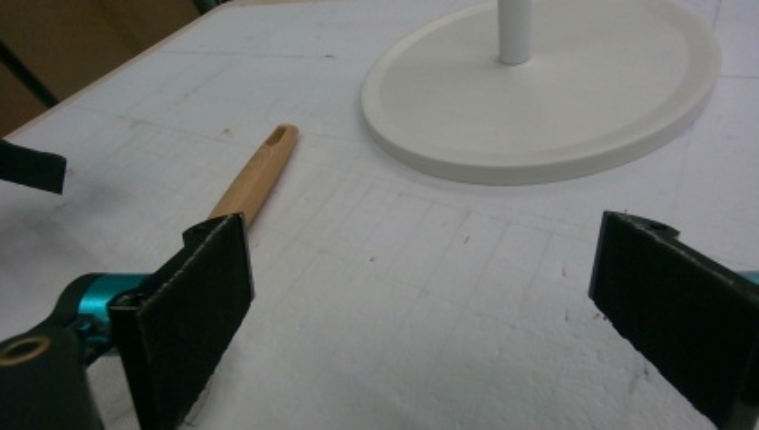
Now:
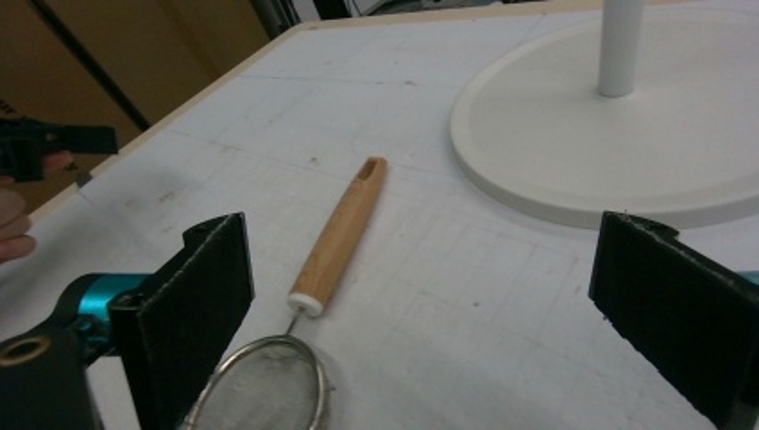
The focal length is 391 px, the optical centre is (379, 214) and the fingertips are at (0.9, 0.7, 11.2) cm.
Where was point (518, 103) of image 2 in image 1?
[427, 72]
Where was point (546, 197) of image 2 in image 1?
[445, 156]
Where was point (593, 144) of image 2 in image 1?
[492, 106]
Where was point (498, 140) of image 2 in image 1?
[405, 106]
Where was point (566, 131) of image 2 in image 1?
[468, 96]
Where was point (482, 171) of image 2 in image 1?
[389, 136]
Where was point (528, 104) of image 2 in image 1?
[437, 73]
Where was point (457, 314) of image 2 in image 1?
[353, 269]
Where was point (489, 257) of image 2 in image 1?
[389, 214]
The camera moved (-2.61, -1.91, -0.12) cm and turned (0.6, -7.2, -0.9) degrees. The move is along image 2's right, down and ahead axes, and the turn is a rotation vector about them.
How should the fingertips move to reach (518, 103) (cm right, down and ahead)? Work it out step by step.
Same point in image 1: (427, 72)
Lens distortion: small
Without the rotation = (427, 72) rotated by (-0.6, 7.2, 0.9) degrees = (480, 74)
Parallax in x = 480 - 518 = -38 px
Pixels from centre = 480 - 379 = 101 px
Depth = (focal length * move right - pixels from centre * move ahead) / parallax = (391 * (-2.61) - 101 * (-0.12)) / (-38) = (-1020.51 - (-12.12)) / (-38) = -1008.39 / (-38) = 26.5 cm
Right of the camera = (x - centre x) * depth / focal length = (518 - 379) * 26.5 / 391 = 9.4 cm
Down from the camera = (y - centre y) * depth / focal length = (103 - 214) * 26.5 / 391 = -7.5 cm
From the fingertips = (right, down, depth) - fingertips = (9.4, -7.5, 26.5) - (0.9, 0.7, 11.2) = (8.5, -8.2, 15.3) cm
Is that point where the fingertips would close? no
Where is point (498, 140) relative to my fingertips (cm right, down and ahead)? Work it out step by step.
Same point in image 1: (405, 106)
Lens distortion: small
Without the rotation = (405, 106) rotated by (-0.6, 7.2, 0.9) degrees = (457, 109)
Parallax in x = 457 - 498 = -41 px
Pixels from centre = 457 - 379 = 78 px
Depth = (focal length * move right - pixels from centre * move ahead) / parallax = (391 * (-2.61) - 78 * (-0.12)) / (-41) = (-1020.51 - (-9.36)) / (-41) = -1011.15 / (-41) = 24.7 cm
Right of the camera = (x - centre x) * depth / focal length = (498 - 379) * 24.7 / 391 = 7.5 cm
Down from the camera = (y - centre y) * depth / focal length = (140 - 214) * 24.7 / 391 = -4.7 cm
From the fingertips = (right, down, depth) - fingertips = (7.5, -4.7, 24.7) - (0.9, 0.7, 11.2) = (6.6, -5.4, 13.5) cm
Is that point where the fingertips would close? no
